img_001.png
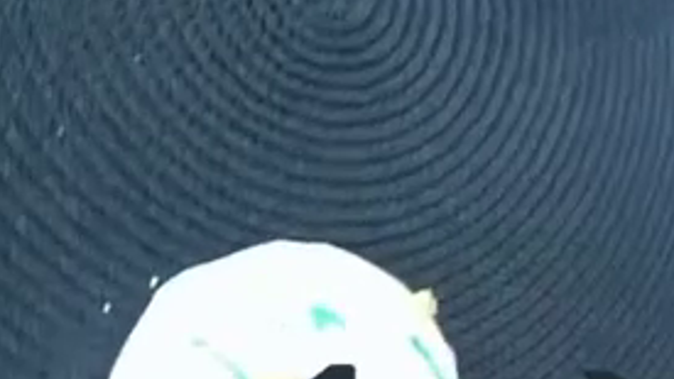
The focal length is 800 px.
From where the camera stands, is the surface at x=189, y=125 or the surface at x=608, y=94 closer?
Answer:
surface at x=189, y=125
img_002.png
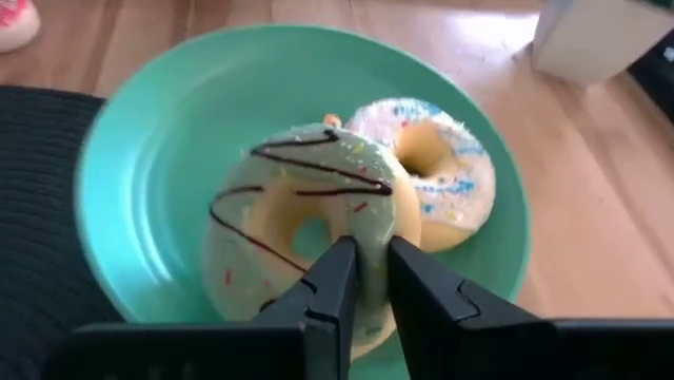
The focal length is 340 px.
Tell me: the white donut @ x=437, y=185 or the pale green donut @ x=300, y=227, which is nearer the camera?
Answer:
pale green donut
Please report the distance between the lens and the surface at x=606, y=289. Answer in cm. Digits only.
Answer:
17.4
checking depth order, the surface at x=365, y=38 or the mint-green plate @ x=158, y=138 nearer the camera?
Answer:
mint-green plate @ x=158, y=138
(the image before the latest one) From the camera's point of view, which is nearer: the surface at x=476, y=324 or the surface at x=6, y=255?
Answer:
surface at x=6, y=255
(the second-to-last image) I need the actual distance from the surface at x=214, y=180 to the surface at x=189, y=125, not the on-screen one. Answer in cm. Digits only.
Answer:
1.5
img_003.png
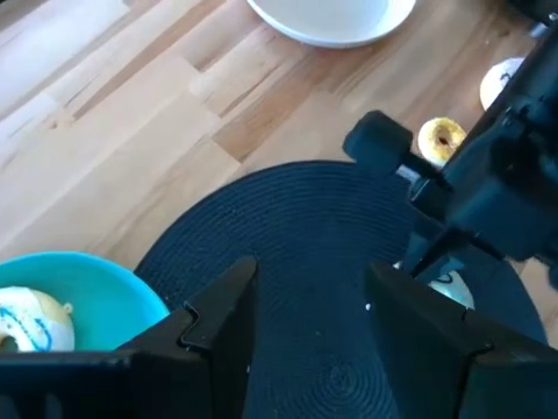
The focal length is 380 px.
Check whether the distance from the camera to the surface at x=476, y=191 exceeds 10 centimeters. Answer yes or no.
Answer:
yes
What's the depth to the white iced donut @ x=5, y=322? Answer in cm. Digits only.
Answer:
26.0
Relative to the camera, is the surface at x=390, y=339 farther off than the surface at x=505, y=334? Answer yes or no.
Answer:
yes
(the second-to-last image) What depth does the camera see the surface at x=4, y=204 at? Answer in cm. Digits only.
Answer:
14.2
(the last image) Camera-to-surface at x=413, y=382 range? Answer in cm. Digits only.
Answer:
7.6
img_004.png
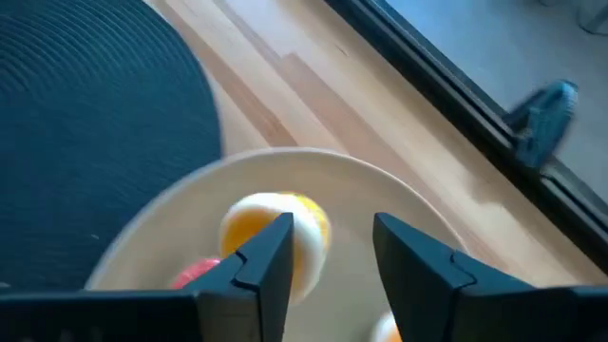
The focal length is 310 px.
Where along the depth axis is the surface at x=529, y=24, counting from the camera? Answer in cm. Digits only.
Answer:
138.2
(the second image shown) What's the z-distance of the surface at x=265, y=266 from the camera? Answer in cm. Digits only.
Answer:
10.4
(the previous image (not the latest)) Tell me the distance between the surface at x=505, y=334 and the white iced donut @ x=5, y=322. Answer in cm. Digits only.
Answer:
30.6
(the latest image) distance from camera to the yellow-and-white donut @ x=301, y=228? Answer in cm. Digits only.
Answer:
13.7
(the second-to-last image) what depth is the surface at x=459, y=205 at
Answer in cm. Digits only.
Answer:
20.7
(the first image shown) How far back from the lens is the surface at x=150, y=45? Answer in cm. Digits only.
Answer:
20.4
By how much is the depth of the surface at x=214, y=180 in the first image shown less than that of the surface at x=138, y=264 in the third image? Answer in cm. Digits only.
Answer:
10.8
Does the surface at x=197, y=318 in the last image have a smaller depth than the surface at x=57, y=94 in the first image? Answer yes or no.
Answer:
yes
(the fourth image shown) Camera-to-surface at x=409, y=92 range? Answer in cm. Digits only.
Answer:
26.0
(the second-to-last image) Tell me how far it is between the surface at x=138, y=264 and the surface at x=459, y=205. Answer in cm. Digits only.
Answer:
24.6
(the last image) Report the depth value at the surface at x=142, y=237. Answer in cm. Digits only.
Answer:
14.0
